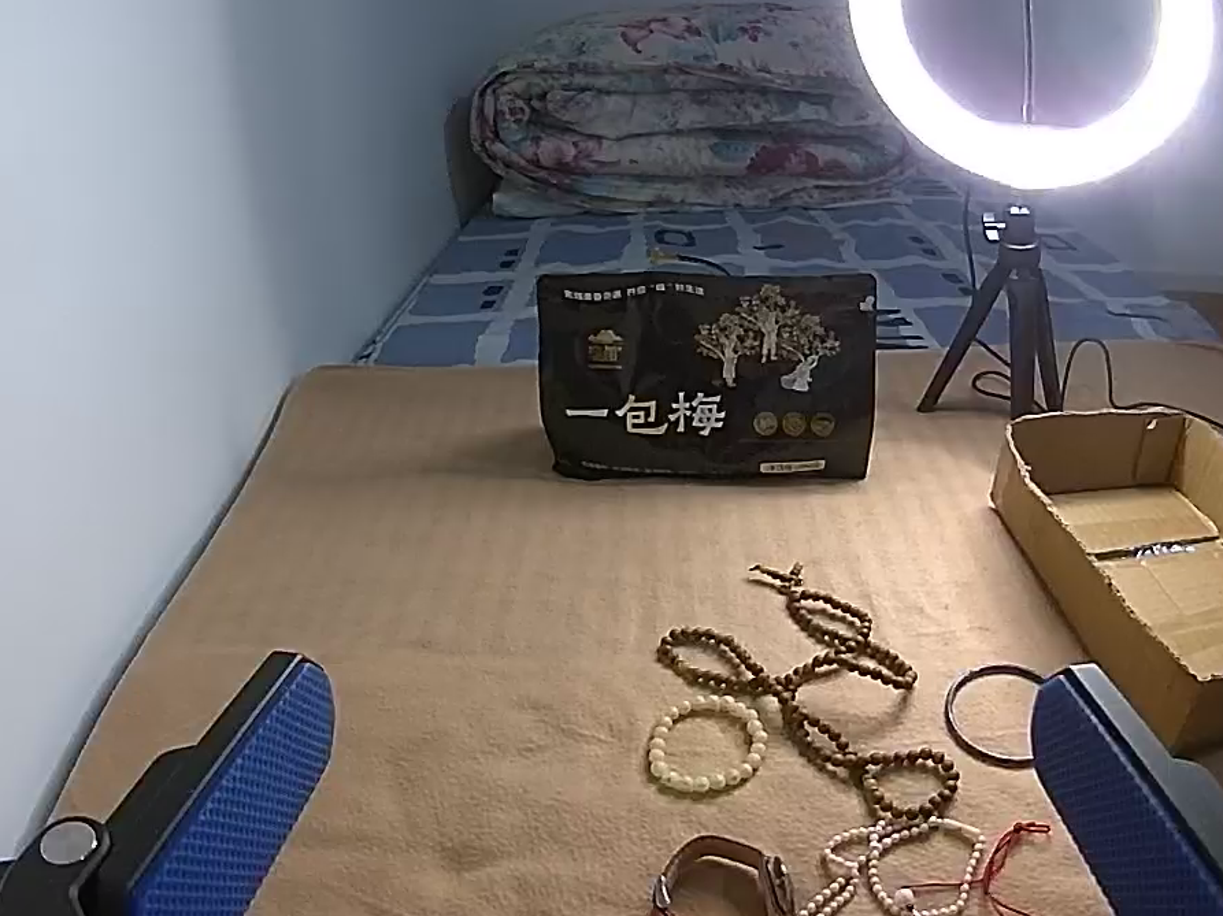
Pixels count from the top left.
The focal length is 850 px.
Query: Adding atmospheric haze in post, where far objects fade toward gray, which of the black snack packet seen at x=697, y=374 or the brown-strap watch would keep more of its original color?
Result: the brown-strap watch
Query: If the rule is 'grab the brown-strap watch unless it is closer to the camera than the black snack packet seen at x=697, y=374', should the brown-strap watch be grabbed?
Result: no
